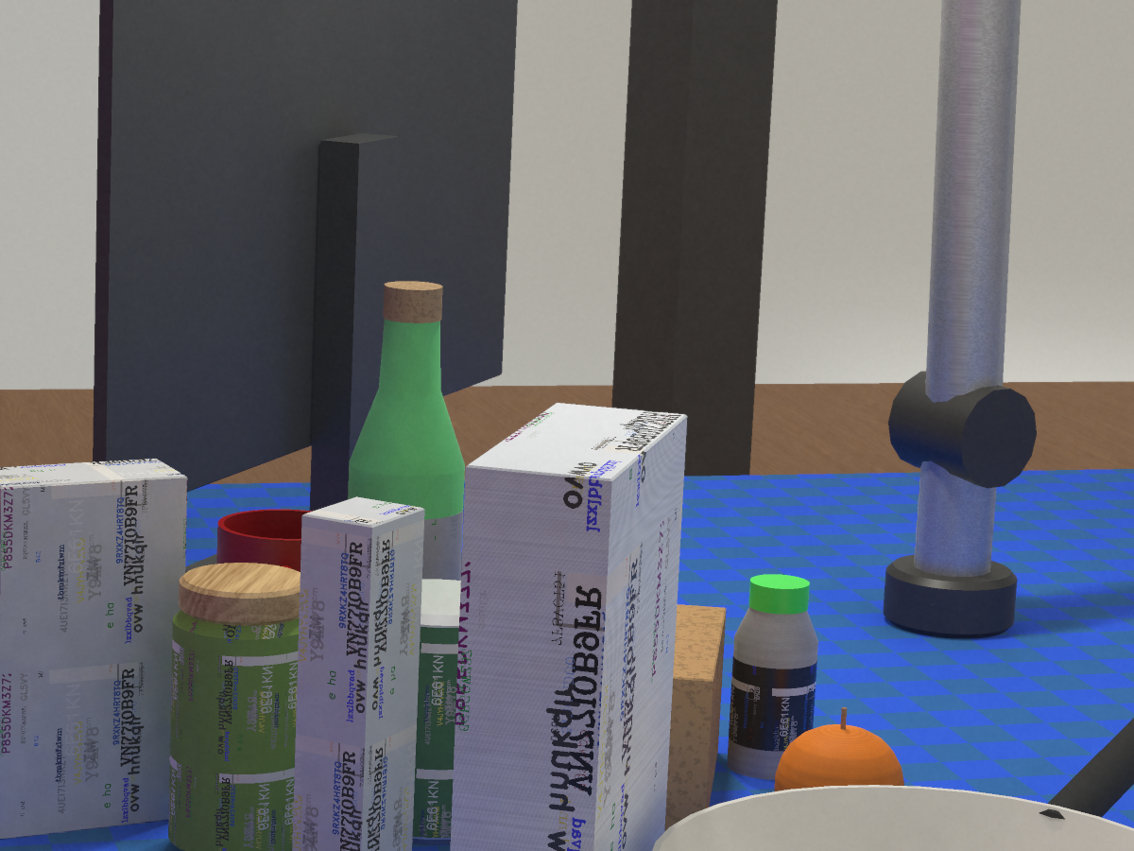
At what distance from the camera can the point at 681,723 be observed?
139.6 cm

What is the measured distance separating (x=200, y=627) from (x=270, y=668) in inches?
1.41

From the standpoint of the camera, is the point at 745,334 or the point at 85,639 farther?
the point at 745,334

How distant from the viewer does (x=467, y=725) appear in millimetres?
1191

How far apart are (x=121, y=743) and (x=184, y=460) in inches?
11.20

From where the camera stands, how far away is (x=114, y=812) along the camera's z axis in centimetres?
138.1

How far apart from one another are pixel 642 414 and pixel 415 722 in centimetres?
16.6

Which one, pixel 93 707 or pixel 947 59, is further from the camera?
pixel 947 59

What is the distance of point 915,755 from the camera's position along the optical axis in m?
1.55

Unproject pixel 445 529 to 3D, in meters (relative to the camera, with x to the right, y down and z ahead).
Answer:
(-0.062, 0.053, 1.530)

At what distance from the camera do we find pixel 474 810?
119.7 centimetres

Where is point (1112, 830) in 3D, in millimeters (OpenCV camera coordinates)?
(240, 178, 1311)

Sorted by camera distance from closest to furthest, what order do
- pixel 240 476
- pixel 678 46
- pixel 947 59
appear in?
pixel 947 59, pixel 678 46, pixel 240 476

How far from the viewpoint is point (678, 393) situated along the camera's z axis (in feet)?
13.88

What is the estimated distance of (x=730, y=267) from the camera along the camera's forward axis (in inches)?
165.91

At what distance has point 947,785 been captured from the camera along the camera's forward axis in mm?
1503

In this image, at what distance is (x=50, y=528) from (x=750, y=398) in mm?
2966
